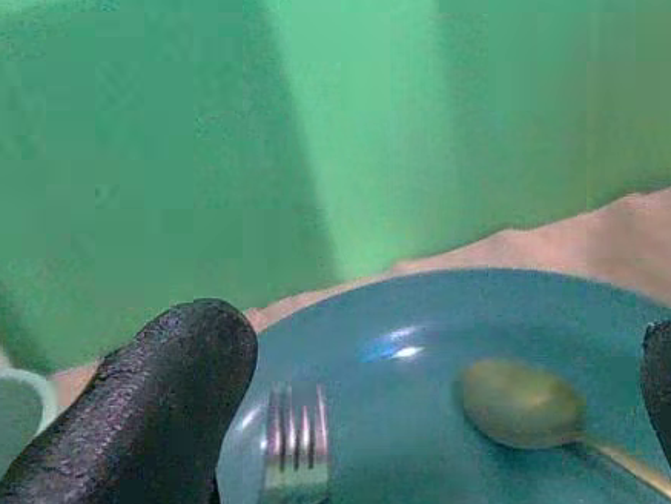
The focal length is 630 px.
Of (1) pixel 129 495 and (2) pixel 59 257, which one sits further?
(2) pixel 59 257

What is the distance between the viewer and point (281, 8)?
0.981 ft

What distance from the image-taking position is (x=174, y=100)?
1.010 feet

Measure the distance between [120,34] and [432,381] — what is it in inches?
8.13

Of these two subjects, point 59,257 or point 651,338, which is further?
point 59,257

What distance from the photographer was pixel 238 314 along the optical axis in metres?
0.100

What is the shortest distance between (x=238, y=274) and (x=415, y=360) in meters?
0.123

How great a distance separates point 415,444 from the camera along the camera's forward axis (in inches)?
9.42

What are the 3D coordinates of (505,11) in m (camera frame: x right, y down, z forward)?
(0.087, -0.123, 0.317)

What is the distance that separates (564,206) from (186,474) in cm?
34.0

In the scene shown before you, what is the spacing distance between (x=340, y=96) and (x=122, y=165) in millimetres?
112

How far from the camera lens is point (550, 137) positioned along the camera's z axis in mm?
351

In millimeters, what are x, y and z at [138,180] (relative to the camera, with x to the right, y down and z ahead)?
(-96, -35, 320)

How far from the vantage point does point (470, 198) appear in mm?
358

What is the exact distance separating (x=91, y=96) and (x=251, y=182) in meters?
0.082

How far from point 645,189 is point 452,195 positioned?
0.132 metres

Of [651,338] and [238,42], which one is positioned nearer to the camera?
[651,338]

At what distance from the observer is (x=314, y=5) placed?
0.987 ft

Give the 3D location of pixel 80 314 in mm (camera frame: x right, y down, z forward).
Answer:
(-134, 33, 343)

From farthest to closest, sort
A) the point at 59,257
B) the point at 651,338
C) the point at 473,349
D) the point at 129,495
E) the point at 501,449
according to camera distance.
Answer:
1. the point at 59,257
2. the point at 473,349
3. the point at 501,449
4. the point at 651,338
5. the point at 129,495

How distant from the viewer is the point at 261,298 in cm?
36.0

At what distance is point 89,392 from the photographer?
7.3cm

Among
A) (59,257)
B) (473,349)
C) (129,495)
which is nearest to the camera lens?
(129,495)
